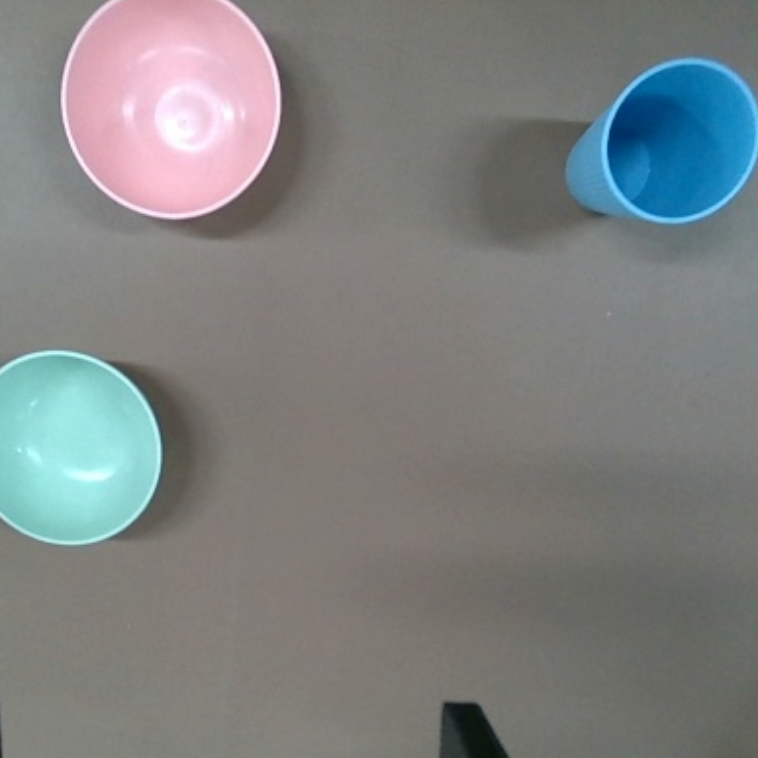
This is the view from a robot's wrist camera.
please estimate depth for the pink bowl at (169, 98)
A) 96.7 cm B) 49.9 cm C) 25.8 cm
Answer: B
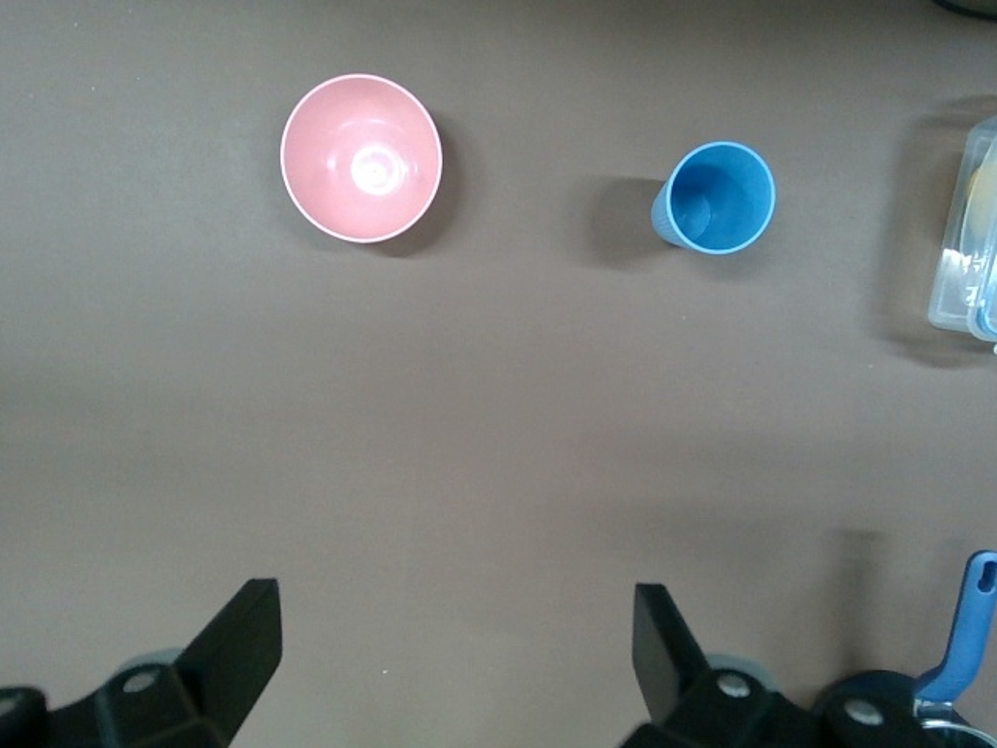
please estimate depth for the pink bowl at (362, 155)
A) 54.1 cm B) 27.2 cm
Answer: A
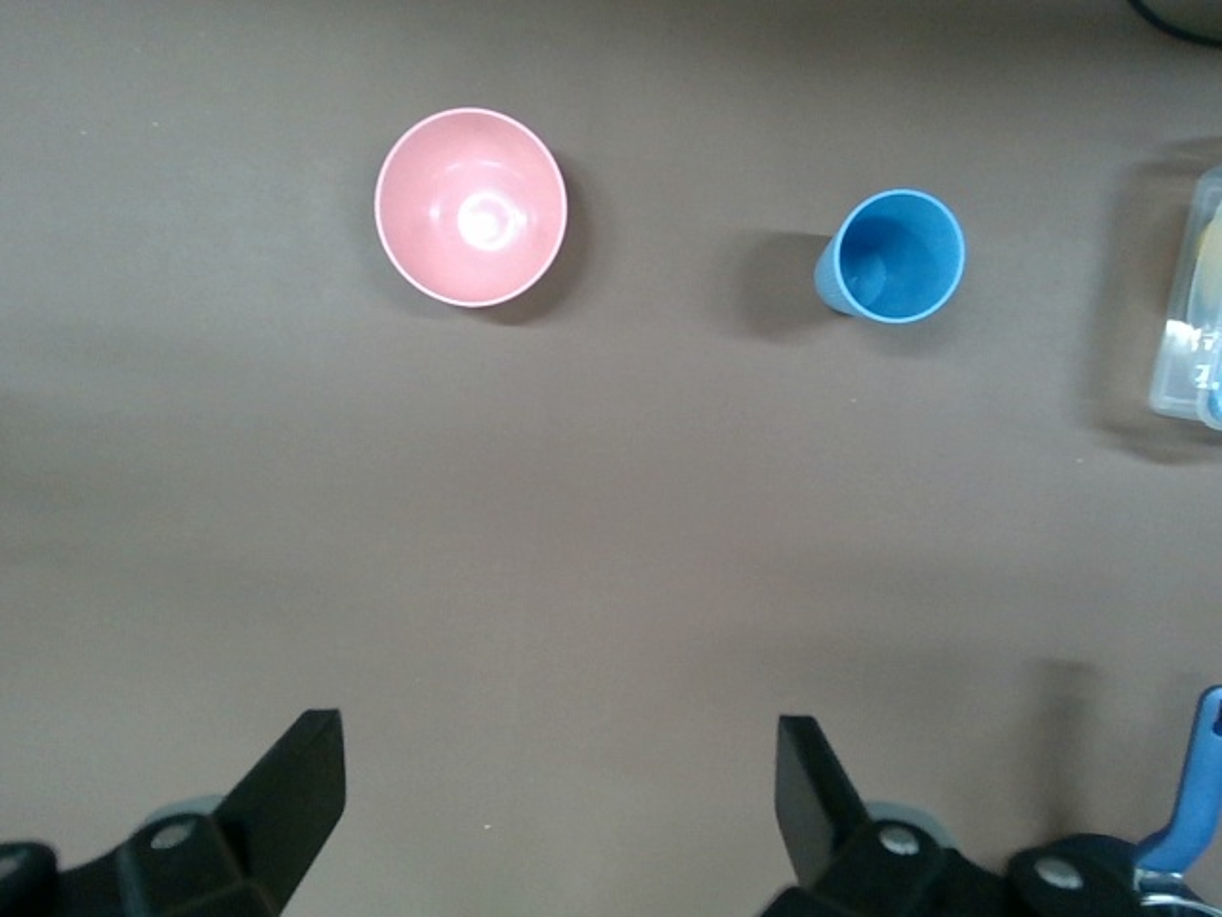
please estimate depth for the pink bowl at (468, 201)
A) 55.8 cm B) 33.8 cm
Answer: A
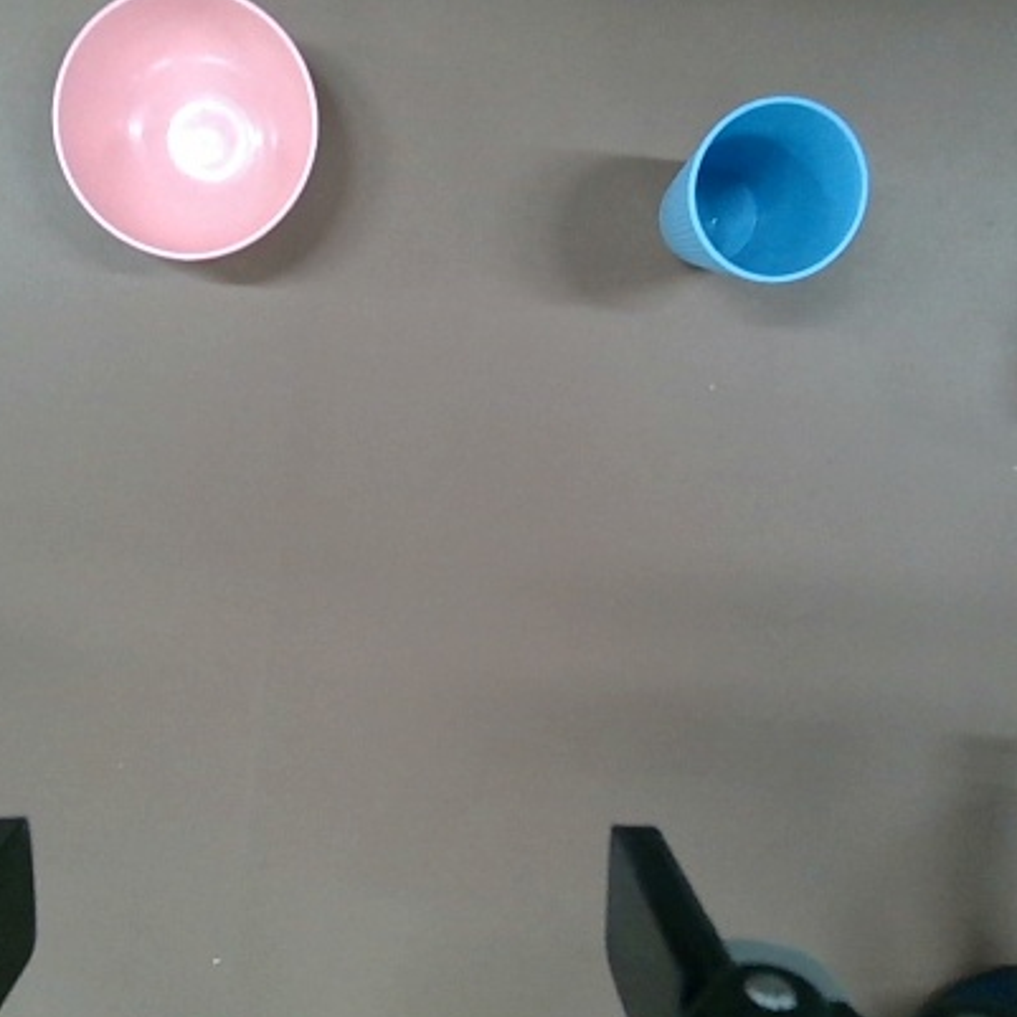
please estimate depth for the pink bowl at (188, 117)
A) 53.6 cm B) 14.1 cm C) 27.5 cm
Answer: A
